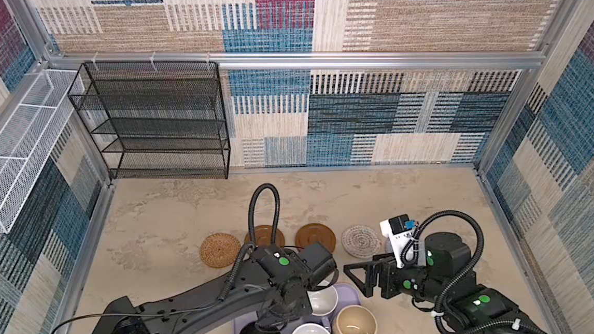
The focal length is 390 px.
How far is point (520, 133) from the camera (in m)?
1.083
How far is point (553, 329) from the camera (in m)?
0.952
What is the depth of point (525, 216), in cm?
106.9
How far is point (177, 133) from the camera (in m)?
1.162
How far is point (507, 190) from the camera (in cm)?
114.7
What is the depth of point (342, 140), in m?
1.191
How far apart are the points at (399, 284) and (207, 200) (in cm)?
64.6
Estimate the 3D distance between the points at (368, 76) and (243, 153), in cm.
43.2
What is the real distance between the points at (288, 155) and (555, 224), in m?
0.730
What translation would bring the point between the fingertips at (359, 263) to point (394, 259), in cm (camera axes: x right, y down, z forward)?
4.5, -2.0, -9.0
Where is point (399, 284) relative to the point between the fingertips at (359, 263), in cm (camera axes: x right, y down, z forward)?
5.2, 2.3, -9.6
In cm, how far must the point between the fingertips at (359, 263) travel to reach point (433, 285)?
17.1
